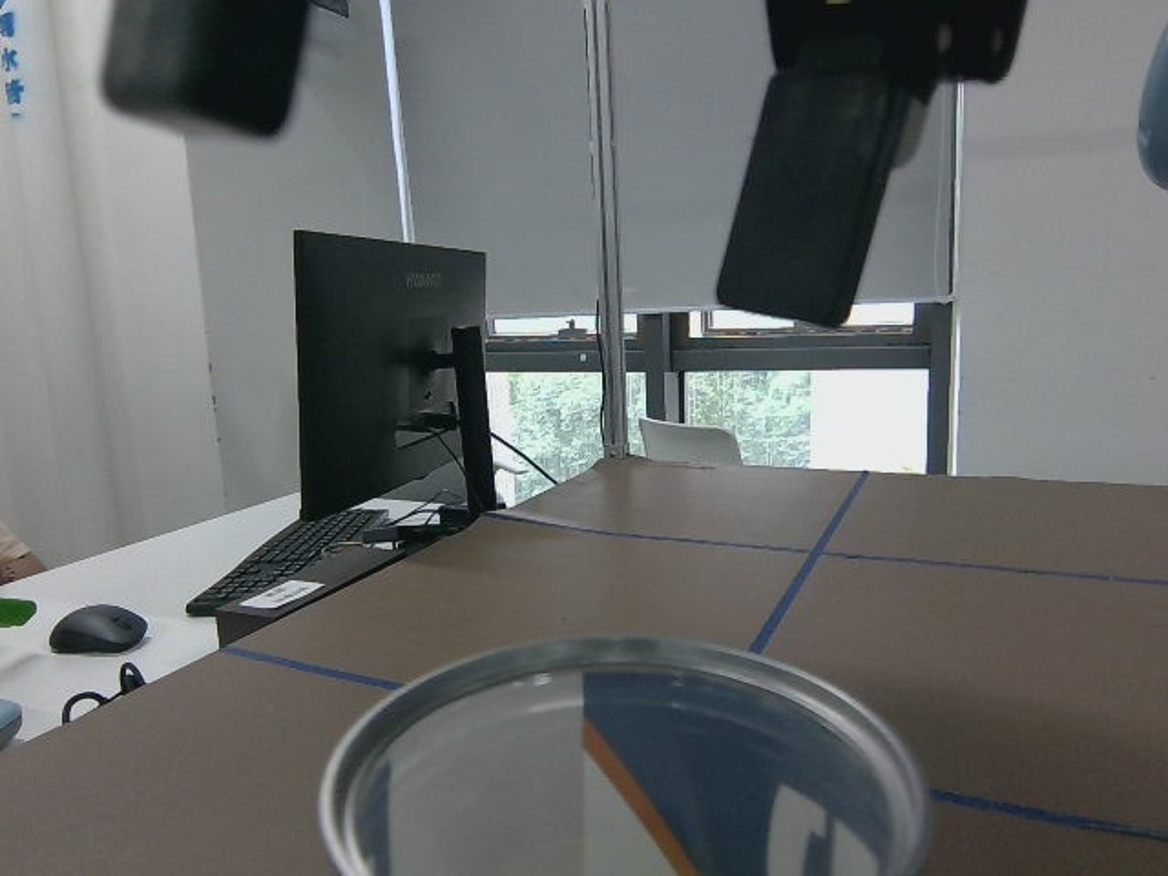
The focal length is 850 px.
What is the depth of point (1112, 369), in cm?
203.6
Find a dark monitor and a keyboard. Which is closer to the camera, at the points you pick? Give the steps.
Dark monitor: at (391, 314), depth ≈ 106.0 cm
Keyboard: at (302, 542), depth ≈ 126.2 cm
Depths: 106.0 < 126.2
Closer to the camera: dark monitor
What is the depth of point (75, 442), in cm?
221.7
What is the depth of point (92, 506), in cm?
226.4
